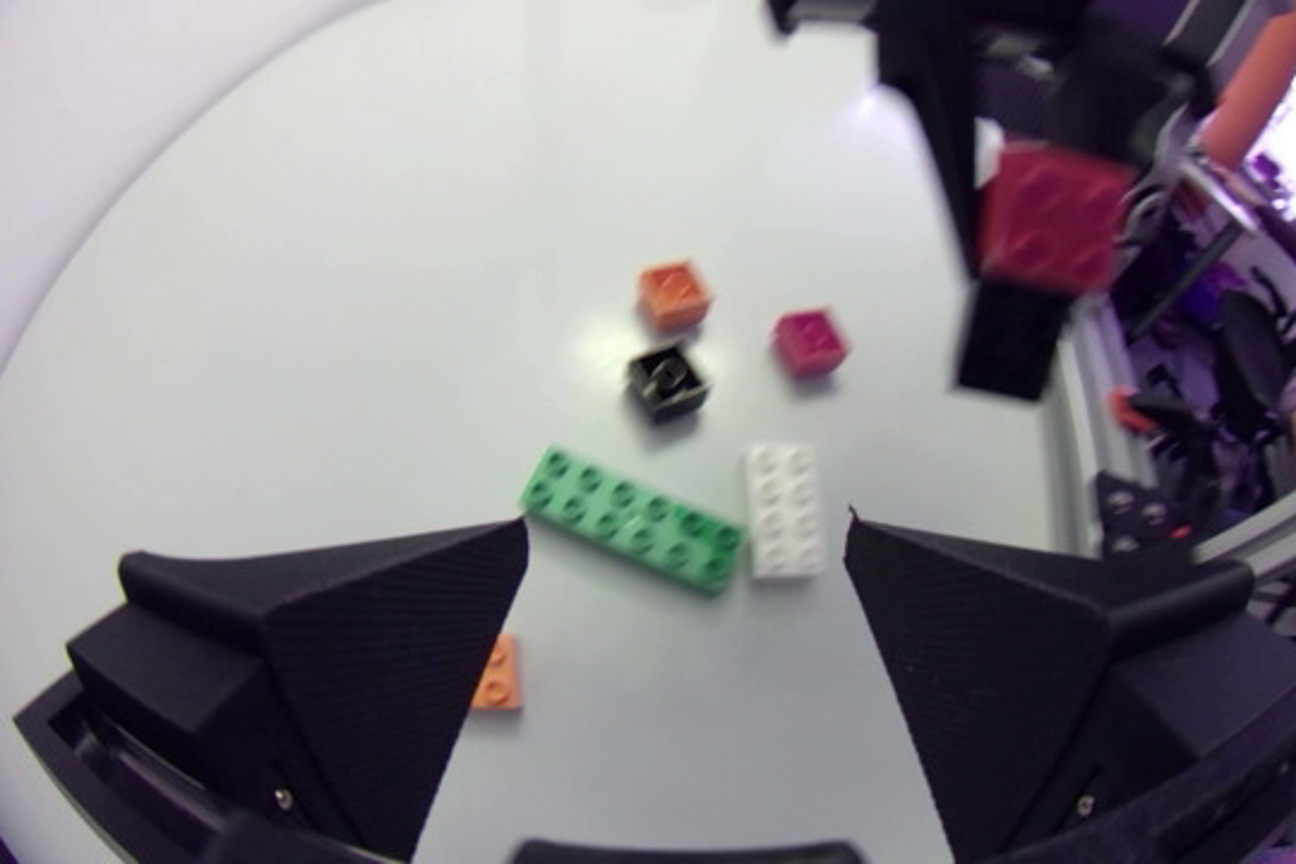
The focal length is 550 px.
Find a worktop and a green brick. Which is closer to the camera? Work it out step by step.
Worktop: pixel (301, 286), depth ≈ 29.5 cm
Green brick: pixel (632, 519), depth ≈ 23.6 cm
Compare the depths: 23.6 < 29.5
Closer: green brick
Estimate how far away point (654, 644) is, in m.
0.225
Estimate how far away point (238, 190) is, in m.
0.335
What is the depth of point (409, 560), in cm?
6.5
